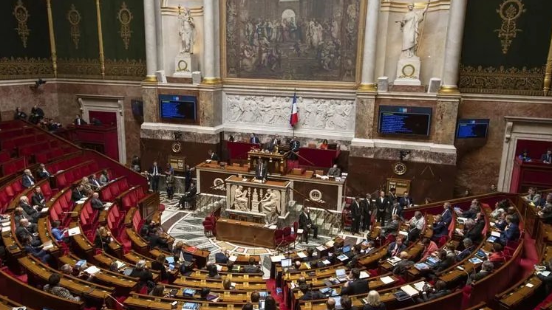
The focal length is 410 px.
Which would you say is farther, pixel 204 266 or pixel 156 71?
pixel 156 71

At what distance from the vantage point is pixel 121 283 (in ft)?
26.0

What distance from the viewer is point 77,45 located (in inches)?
822

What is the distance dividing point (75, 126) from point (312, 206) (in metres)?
13.2

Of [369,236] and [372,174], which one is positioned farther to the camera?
[372,174]

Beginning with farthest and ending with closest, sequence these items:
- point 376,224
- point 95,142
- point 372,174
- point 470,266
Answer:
point 95,142, point 372,174, point 376,224, point 470,266

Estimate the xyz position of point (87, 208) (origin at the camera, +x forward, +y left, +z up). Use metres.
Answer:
(12.33, 5.76, -1.63)

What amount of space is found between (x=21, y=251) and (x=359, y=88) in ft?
44.5

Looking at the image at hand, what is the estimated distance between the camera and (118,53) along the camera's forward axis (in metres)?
20.6

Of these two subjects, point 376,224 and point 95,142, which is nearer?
point 376,224

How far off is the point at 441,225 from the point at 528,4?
9.99 metres

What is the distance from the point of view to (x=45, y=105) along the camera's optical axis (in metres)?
20.9

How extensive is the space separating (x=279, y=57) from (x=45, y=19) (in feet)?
40.8

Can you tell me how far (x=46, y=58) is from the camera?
2087cm

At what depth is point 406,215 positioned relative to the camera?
48.0 ft

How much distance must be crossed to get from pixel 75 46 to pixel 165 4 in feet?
17.9

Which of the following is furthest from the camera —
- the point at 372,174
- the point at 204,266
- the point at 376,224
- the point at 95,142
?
the point at 95,142

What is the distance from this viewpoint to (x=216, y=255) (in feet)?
33.8

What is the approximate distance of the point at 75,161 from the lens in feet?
55.2

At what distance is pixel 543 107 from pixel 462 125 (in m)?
2.92

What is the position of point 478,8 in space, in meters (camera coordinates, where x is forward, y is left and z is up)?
(16.23, -7.92, 5.75)

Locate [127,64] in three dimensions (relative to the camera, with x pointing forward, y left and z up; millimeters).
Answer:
(20490, 7552, 4593)

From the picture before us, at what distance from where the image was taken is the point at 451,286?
8.17 m
